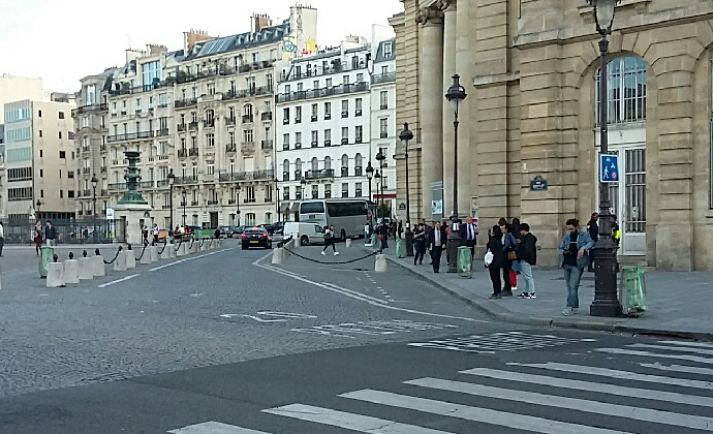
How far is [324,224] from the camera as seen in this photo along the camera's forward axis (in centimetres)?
7862

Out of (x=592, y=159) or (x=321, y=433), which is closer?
(x=321, y=433)

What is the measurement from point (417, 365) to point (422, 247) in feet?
86.5

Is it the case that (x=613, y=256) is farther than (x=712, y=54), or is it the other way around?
(x=712, y=54)

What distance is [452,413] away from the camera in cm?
846

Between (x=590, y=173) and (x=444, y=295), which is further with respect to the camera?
(x=590, y=173)

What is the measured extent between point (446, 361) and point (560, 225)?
66.1 feet

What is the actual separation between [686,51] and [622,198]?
16.6ft

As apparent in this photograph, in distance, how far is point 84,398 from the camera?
939 centimetres

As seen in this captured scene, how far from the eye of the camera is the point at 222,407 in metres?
8.82

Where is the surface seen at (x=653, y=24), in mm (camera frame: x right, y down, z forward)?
(9237, -5992, 28703)

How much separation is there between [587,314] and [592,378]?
24.0ft

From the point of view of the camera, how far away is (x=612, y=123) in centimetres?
3062

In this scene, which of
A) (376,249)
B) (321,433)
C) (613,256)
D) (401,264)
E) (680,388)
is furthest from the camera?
(376,249)

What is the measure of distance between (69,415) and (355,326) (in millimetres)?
8445

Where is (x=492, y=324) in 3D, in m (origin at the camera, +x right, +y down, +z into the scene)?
(2.53, 2.01, 17.20)

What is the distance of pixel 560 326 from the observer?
16734mm

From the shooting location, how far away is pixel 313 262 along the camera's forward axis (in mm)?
43562

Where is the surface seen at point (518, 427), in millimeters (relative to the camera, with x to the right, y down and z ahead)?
(1388, 1804, 7922)

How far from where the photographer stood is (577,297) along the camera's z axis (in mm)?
17891

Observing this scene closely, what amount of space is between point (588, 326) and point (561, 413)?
812 centimetres

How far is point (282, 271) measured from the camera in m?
35.5

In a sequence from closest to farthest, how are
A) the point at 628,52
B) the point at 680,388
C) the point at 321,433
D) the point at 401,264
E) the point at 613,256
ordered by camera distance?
1. the point at 321,433
2. the point at 680,388
3. the point at 613,256
4. the point at 628,52
5. the point at 401,264
